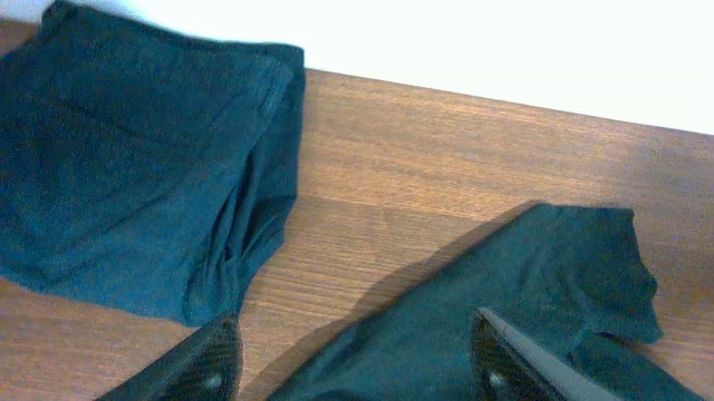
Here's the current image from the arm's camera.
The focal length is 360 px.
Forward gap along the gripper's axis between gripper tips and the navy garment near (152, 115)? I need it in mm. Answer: 239 mm.
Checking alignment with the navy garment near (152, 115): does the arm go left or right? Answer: Left.
